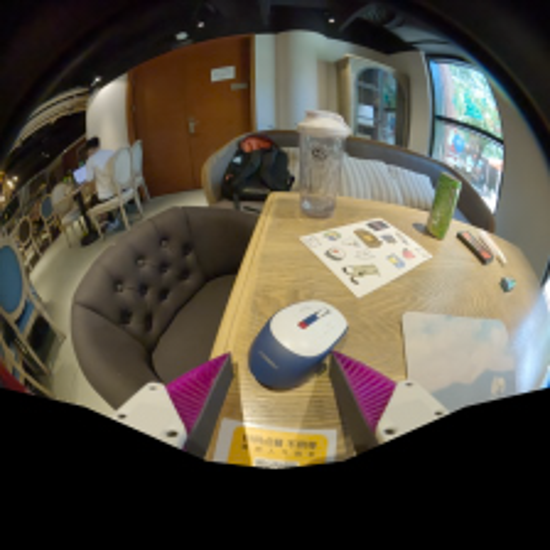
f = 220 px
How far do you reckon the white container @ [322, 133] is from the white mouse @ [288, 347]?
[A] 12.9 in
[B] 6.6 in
A
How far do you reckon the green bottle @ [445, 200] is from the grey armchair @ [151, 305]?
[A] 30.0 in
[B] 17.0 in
A
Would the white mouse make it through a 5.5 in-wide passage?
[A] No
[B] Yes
B
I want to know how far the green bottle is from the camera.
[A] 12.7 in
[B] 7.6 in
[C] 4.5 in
A
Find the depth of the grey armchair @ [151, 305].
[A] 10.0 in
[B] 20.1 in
B
